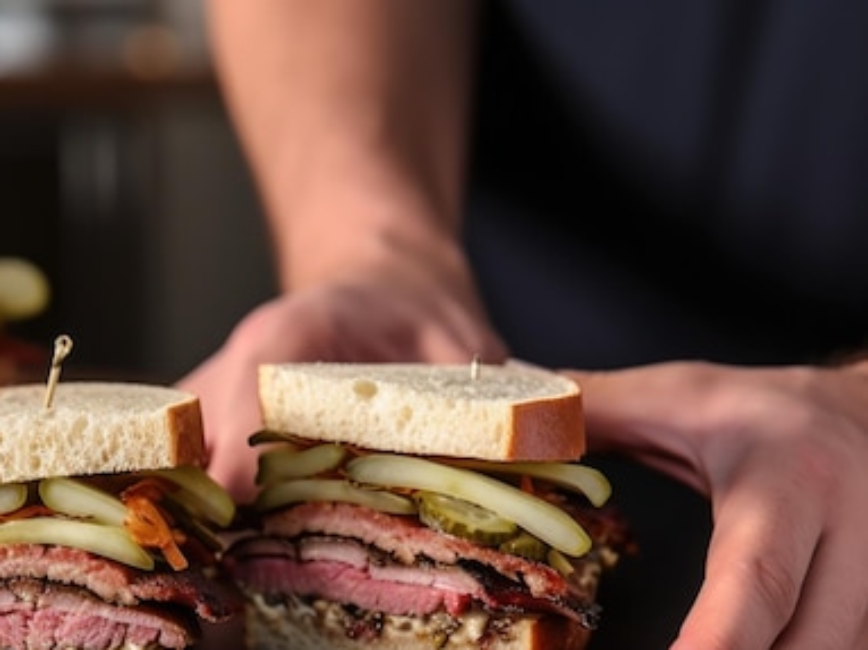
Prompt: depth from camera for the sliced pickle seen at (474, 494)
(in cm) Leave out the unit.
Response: 71.6

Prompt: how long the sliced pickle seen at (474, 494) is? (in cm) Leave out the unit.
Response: 6.7

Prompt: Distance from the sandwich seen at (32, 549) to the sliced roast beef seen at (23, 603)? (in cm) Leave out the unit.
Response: 1.5

